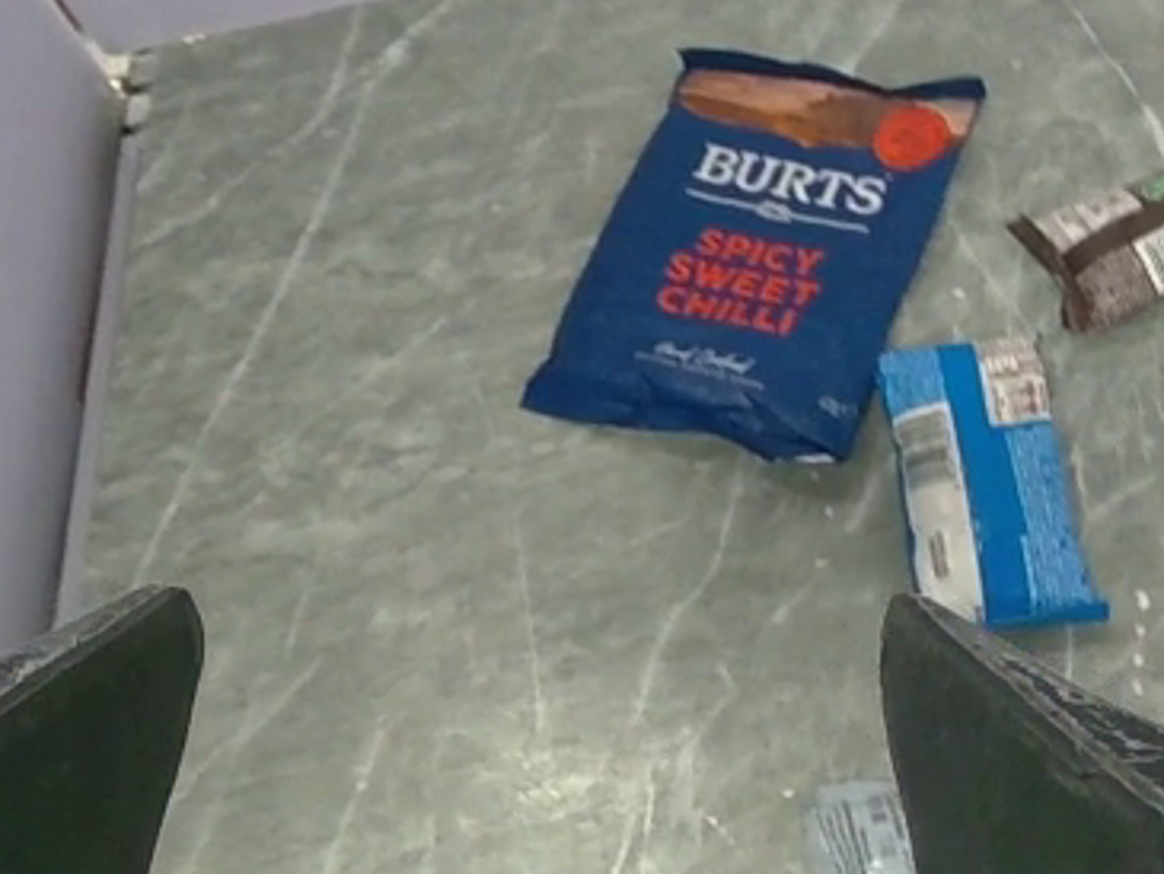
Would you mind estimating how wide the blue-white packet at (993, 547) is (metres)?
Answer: Around 0.056 meters
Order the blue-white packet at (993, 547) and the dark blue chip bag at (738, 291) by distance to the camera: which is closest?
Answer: The blue-white packet
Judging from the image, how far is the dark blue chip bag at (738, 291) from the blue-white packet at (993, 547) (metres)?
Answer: Around 0.143 meters
